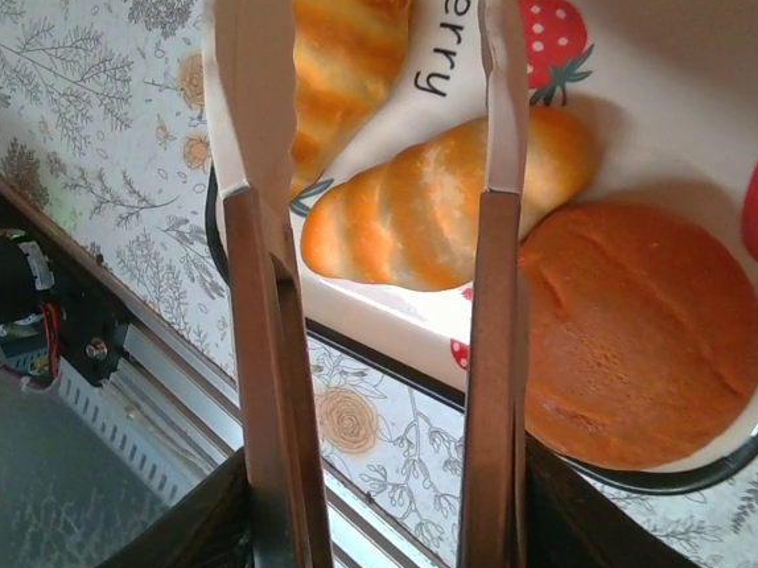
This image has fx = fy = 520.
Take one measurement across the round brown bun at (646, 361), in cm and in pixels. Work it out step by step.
Real size ≈ 8.8 cm
Edge pixels: (640, 205), (651, 466)
Apparent size = √((651 − 640)² + (466 − 205)²) = 261 px
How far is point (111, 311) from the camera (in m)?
0.338
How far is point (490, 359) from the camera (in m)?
0.080
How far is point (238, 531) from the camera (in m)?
0.073
